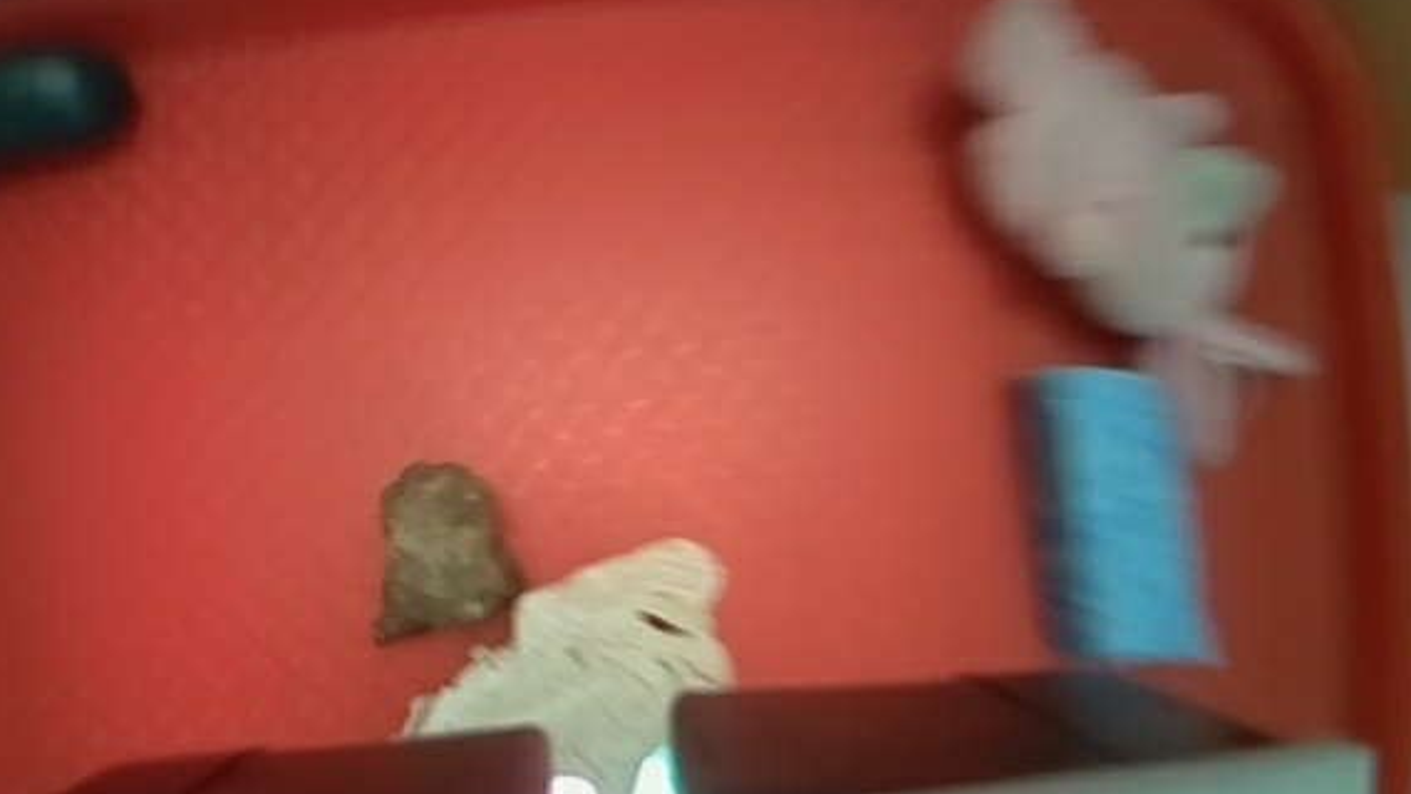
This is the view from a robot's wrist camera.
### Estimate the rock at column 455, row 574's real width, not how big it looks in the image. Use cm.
2.4

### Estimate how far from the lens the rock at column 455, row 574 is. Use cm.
16.4

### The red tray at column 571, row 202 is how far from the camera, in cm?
18.1

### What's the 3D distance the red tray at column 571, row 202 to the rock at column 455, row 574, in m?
0.086

